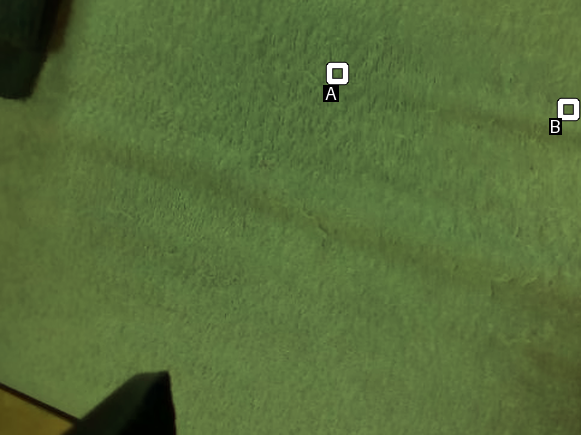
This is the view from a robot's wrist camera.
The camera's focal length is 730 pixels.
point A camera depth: 34.3 cm
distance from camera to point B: 29.5 cm
